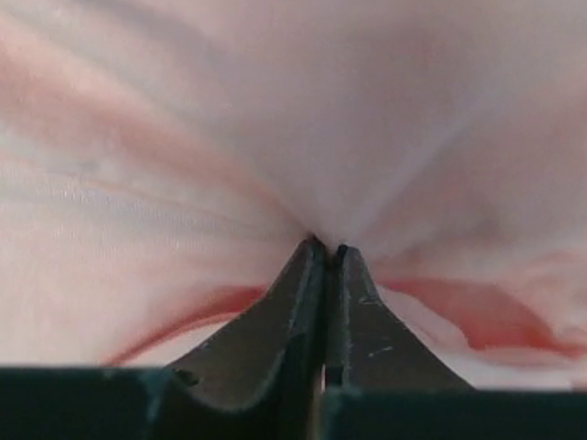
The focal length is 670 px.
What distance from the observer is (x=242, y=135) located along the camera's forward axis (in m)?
0.16

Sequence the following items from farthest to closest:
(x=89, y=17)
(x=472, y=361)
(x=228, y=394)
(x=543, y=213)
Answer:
1. (x=472, y=361)
2. (x=543, y=213)
3. (x=89, y=17)
4. (x=228, y=394)

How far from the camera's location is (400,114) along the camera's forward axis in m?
0.16

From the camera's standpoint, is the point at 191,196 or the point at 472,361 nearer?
the point at 191,196

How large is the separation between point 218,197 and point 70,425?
13.3 cm

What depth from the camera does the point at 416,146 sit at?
0.17 meters

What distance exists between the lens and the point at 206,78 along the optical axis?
0.15 m

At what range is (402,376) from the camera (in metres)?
0.08

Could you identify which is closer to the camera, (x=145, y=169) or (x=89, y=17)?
(x=89, y=17)

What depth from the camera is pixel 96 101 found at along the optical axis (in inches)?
5.88

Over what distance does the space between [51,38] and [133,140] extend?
2.8cm

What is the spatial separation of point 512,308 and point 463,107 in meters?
0.07

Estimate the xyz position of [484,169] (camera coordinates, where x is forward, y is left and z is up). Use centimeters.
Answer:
(17.1, -5.0, 1.3)

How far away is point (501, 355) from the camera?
20.2 cm

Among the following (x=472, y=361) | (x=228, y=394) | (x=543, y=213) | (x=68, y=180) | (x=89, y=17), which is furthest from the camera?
(x=472, y=361)

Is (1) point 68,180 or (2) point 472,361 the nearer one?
(1) point 68,180

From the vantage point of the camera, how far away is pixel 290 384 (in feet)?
0.26

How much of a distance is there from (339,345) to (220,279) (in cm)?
8.6

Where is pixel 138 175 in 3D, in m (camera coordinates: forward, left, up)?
(0.161, 0.036, 0.011)

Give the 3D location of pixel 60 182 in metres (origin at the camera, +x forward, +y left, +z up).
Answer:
(0.159, 0.053, 0.009)

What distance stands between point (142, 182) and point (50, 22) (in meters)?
0.04

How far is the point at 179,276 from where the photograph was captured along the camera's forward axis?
0.569ft

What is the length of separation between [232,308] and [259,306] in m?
0.07
